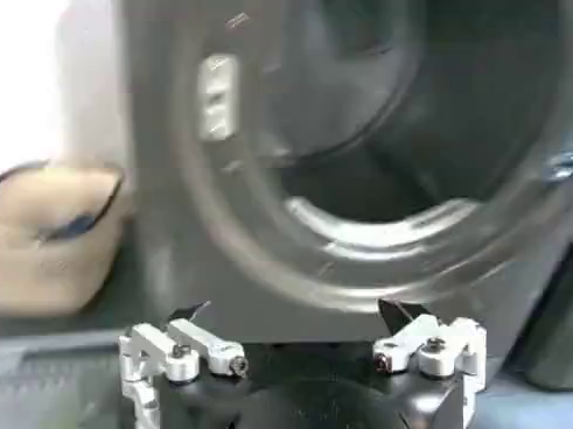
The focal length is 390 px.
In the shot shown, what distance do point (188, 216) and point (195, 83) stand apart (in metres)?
0.157

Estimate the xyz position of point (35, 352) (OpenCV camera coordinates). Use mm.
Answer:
(-328, 181, 493)

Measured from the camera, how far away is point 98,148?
111.1 cm

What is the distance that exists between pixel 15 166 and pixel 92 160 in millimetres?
221

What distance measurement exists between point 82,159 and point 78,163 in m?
0.022

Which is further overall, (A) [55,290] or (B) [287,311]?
(A) [55,290]

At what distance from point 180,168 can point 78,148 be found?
2.722 feet

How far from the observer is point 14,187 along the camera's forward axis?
102.8 centimetres

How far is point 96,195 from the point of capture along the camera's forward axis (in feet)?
3.489

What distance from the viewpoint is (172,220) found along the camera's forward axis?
1.553 feet

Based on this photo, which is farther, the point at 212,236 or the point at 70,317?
the point at 70,317

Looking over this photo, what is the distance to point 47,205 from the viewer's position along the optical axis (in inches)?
41.73

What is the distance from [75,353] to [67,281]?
34.8 centimetres

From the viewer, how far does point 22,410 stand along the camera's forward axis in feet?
1.689

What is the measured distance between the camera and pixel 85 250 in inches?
31.37

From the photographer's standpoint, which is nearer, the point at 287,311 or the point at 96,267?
the point at 287,311

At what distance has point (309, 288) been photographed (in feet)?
1.781

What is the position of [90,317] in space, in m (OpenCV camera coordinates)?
(-0.439, 0.231, 0.851)

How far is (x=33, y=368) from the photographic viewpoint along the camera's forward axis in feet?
1.636

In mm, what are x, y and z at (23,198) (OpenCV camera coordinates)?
(-717, -43, 1038)

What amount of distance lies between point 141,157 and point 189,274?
164 millimetres
